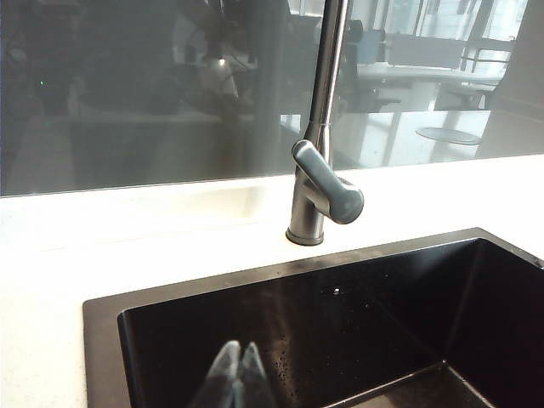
What is the forward (approach-axis) distance from the jaw tips to the faucet near x=319, y=170?
A. 0.916 m B. 0.396 m C. 0.602 m D. 0.261 m
D

Where does the faucet near x=319, y=170 sit, left or right, with respect to the gripper?
A. left B. right
B

